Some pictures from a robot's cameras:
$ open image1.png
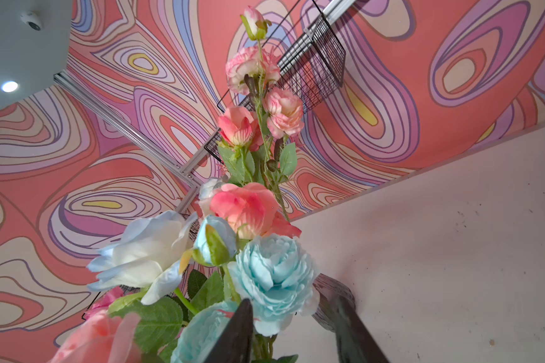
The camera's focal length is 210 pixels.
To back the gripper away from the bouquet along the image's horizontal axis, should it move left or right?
Right
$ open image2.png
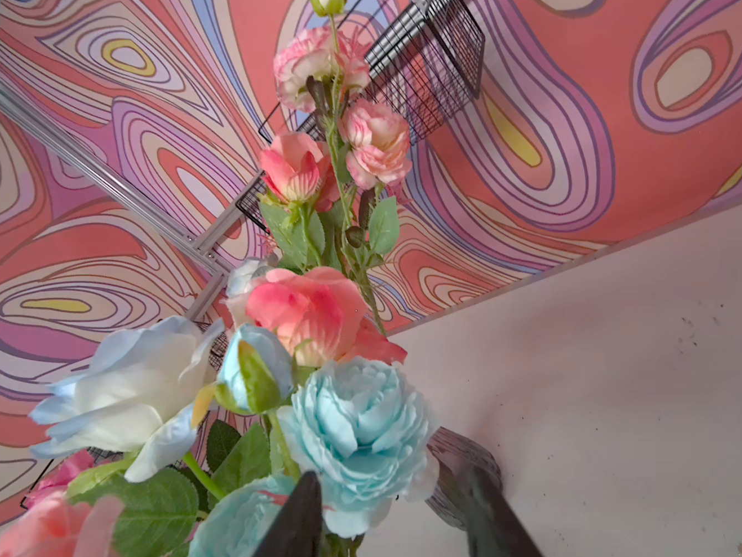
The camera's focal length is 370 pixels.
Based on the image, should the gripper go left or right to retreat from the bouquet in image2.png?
Right
